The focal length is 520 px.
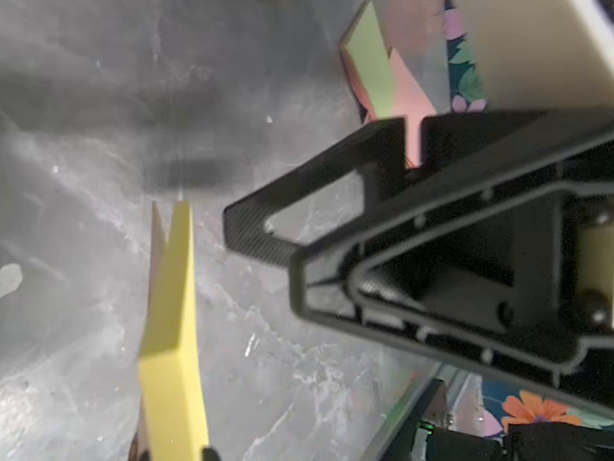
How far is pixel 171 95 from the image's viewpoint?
8.29 inches

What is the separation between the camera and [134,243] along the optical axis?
194mm

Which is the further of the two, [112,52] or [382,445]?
[382,445]

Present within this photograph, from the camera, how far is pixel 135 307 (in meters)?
0.20

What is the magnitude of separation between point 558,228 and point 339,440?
26.6 cm

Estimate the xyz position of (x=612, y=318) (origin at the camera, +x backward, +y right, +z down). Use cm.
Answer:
(-13.6, 6.5, 1.7)

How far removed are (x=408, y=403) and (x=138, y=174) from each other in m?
0.39

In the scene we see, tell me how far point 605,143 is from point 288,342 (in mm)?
204

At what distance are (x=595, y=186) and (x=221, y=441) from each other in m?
0.18

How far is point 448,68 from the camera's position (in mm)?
674

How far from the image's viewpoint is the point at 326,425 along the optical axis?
35.5 centimetres

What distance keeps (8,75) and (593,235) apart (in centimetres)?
16.1

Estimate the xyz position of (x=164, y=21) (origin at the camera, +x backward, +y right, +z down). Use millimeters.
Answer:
(-206, -60, -82)

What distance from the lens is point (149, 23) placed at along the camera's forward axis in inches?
7.82

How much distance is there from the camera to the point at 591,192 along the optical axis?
0.14 meters

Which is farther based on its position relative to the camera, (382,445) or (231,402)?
(382,445)

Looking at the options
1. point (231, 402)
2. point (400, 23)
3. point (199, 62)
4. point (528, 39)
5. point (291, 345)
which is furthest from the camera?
point (400, 23)

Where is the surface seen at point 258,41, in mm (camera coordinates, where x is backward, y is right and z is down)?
(-276, -28, -96)

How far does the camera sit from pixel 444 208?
15.1cm

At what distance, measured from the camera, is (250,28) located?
0.879 ft

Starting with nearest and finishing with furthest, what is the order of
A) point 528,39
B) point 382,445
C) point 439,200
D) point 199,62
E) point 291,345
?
point 439,200, point 528,39, point 199,62, point 291,345, point 382,445

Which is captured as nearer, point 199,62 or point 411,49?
point 199,62

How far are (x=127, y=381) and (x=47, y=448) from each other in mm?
38
